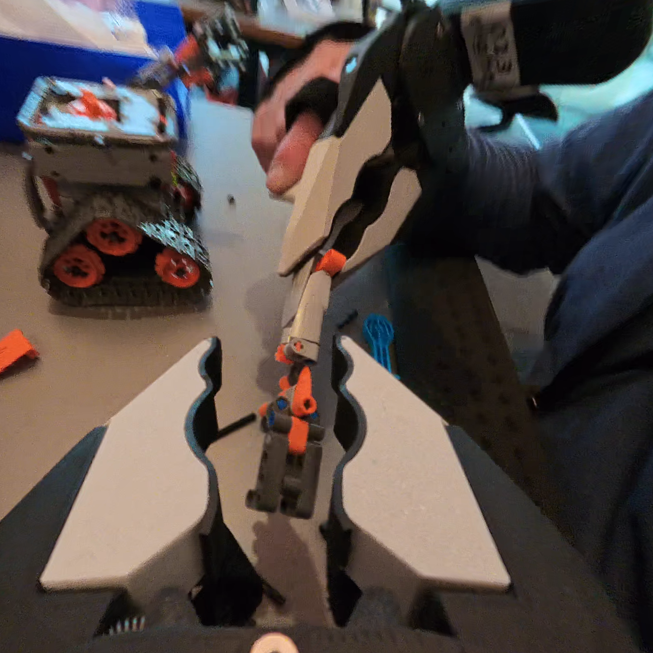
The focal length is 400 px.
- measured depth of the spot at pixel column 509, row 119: 64.4 centimeters.
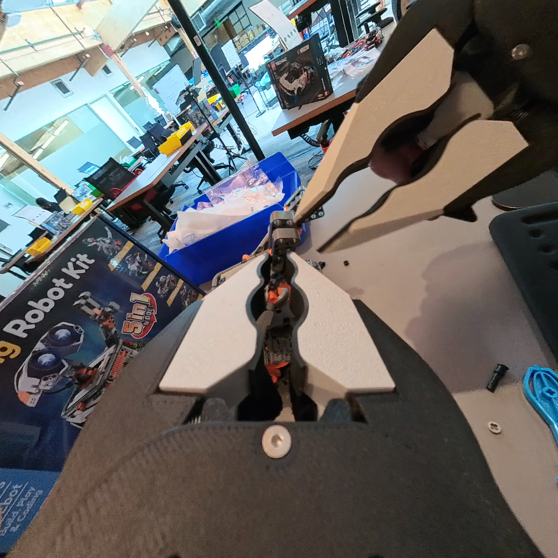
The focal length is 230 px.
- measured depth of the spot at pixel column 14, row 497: 21.5 centimeters.
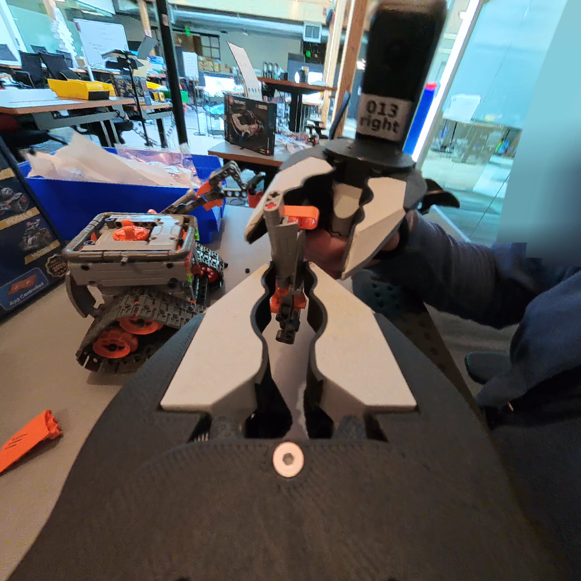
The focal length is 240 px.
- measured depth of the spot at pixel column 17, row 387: 22.2 centimeters.
